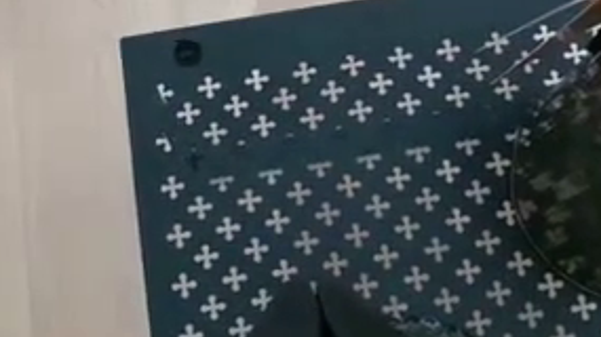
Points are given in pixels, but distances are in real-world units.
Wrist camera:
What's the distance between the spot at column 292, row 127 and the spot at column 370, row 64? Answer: 34 millimetres
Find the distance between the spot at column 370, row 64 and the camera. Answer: 231 millimetres
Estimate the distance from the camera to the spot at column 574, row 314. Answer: 211 millimetres
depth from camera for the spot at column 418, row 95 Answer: 228 millimetres
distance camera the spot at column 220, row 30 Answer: 234 millimetres
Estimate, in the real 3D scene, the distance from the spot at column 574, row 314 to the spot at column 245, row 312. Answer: 100 millimetres
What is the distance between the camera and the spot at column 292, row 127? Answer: 226 millimetres
